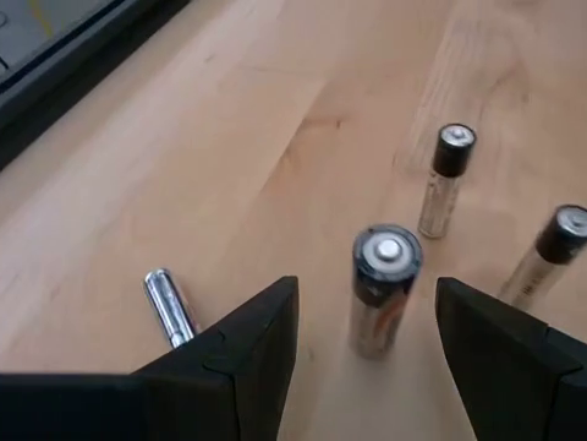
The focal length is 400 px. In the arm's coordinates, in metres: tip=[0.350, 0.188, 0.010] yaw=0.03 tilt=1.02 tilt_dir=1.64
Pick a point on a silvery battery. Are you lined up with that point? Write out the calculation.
Silvery battery: pixel (170, 308)
Where the gripper would land, going straight down: (375, 293)
Gap right in the image ≈ -0.061 m
Gap up in the image ≈ 0.000 m
Image right, in the arm's axes = (cos(yaw), sin(yaw)) = (cos(0.03), sin(0.03)) = (1.000, 0.030)
Image up, in the arm's axes = (-sin(yaw), cos(yaw)) = (-0.030, 1.000)
Move = gap right · image right + gap up · image up = -0.061 · (1.000, 0.030) + 0.000 · (-0.030, 1.000) = (-0.061, -0.002) m
Goal = tip + move = (0.350, 0.188) + (-0.061, -0.002) = (0.289, 0.186) m
Length of the move = √((-0.061)² + (-0.002)²) = 0.061 m
Lined up (within 0.02 m)? 0.061 ≥ 0.02, so no
